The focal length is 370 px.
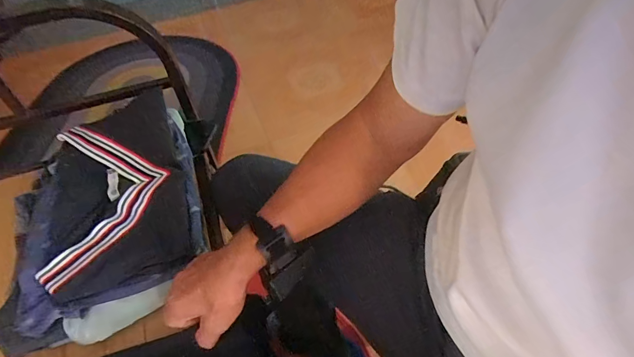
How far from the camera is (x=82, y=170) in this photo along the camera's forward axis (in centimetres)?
56.3

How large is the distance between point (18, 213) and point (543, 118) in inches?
27.38

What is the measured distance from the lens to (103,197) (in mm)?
547

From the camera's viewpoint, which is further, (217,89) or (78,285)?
(217,89)

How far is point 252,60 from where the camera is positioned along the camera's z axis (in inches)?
57.76

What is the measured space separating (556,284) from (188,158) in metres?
0.507

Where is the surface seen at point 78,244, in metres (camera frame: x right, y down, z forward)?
(-0.309, 0.086, 0.479)

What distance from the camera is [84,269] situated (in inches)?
18.10

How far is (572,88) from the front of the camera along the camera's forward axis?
20.6cm

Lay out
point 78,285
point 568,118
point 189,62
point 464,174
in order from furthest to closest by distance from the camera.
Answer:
point 189,62, point 78,285, point 464,174, point 568,118

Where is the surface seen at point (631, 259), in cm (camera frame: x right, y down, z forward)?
(17.2, 4.4, 20.5)

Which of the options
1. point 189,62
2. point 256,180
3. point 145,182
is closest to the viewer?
point 145,182

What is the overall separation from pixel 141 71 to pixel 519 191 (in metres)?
0.622

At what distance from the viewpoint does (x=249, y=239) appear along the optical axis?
40.2 centimetres

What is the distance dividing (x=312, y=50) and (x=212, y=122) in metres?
0.595

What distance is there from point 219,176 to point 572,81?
19.53 inches

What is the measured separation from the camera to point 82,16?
53.4 centimetres

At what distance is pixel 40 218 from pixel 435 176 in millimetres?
580

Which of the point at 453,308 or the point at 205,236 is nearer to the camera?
the point at 453,308

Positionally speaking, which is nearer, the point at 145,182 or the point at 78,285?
the point at 78,285

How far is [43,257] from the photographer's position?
1.544 feet

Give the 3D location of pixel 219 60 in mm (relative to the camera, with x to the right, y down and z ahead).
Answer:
(-371, -445, 1401)

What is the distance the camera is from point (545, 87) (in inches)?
8.64
